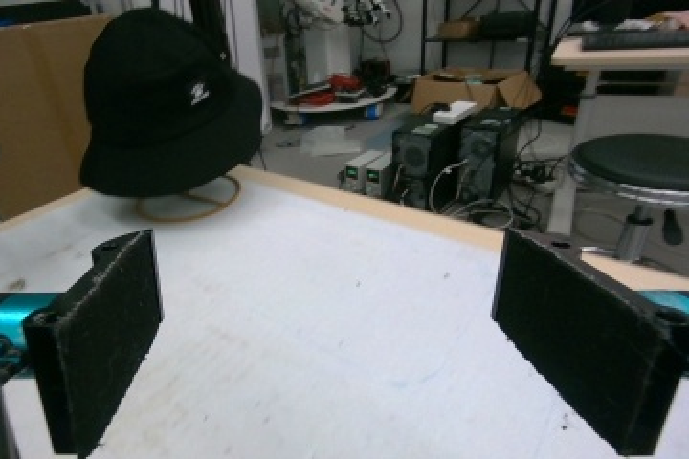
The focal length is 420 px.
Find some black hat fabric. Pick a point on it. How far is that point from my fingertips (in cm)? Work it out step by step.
Where the fingertips would meet: pixel (316, 253), depth ≈ 11.2 cm
Black hat fabric: pixel (175, 106), depth ≈ 48.9 cm
Ahead = object depth − fingertip depth = 48.9 − 11.2 = 37.7 cm
Right of the fingertips ≈ -13.6 cm
Down from the fingertips ≈ -15.1 cm
Total distance = √(ahead² + right² + down²) = √(37.7² + (-13.6)² + (-15.1)²) = 42.8 cm
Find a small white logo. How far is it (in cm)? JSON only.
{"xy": [200, 92], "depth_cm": 49.8}
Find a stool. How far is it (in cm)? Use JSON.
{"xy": [630, 167], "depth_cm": 84.9}
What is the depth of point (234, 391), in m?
0.313
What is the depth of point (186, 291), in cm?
42.5
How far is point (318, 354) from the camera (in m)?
0.333
